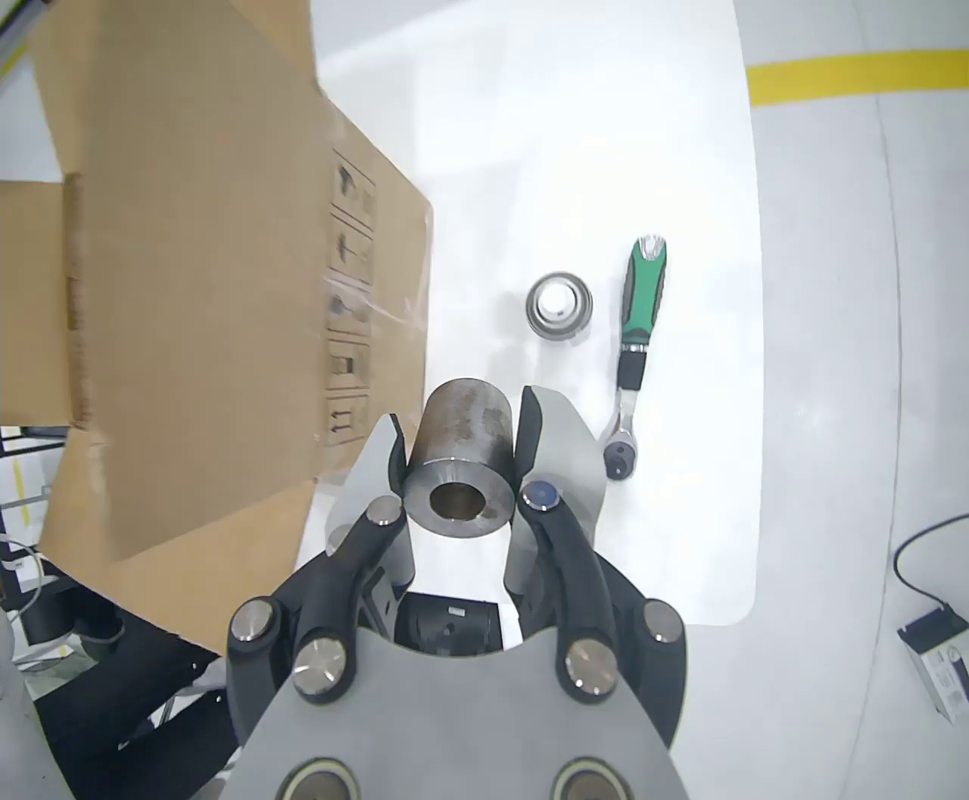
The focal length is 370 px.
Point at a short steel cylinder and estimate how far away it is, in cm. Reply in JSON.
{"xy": [462, 462], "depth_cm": 10.4}
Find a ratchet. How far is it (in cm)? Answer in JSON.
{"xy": [635, 357], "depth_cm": 30.1}
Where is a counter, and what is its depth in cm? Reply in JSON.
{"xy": [530, 151], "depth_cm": 32.4}
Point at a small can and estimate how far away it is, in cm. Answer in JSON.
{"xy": [558, 305], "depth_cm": 23.3}
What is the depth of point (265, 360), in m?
0.186
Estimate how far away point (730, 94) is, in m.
0.272
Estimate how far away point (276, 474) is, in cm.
20.2
